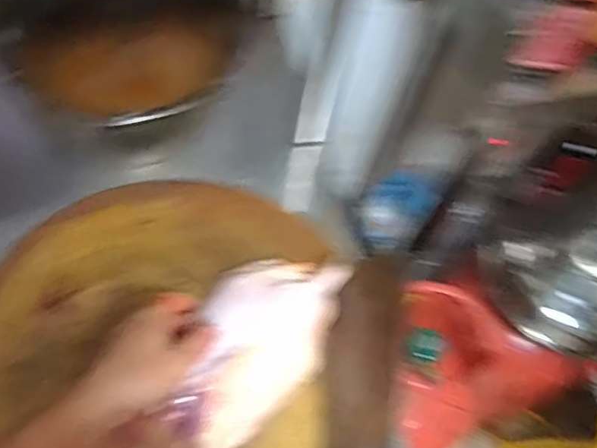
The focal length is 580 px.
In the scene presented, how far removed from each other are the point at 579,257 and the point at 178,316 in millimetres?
840

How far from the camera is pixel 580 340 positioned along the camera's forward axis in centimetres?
107.2

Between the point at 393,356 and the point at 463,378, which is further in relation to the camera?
the point at 463,378

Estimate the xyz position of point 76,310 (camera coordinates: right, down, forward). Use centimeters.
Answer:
(-21.7, 8.4, 53.4)

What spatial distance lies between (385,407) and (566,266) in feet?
2.441

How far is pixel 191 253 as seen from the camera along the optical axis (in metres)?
0.595

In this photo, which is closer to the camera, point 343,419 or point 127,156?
point 343,419

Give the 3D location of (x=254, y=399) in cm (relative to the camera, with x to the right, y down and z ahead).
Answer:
(-3.8, 15.2, 49.0)

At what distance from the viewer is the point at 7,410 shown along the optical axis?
49.0 centimetres

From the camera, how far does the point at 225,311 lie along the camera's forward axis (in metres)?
0.504

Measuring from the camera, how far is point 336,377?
0.519 metres

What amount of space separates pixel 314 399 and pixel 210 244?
0.200 meters

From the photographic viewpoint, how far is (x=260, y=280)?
53.1cm

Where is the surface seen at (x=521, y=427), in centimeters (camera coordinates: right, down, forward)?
(52.3, 49.0, 143.0)

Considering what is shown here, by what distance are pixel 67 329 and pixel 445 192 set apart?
875mm

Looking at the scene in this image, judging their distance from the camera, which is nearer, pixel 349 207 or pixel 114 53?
pixel 114 53

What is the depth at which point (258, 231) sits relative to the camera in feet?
2.071

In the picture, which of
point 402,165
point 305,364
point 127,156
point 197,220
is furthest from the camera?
point 402,165

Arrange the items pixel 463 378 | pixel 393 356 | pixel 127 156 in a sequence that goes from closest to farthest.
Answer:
pixel 393 356 → pixel 127 156 → pixel 463 378

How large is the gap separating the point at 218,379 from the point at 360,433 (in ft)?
0.411

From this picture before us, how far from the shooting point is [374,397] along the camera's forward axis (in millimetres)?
466

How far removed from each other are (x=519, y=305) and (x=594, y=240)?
17.8 cm

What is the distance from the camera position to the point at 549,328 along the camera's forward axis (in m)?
1.091
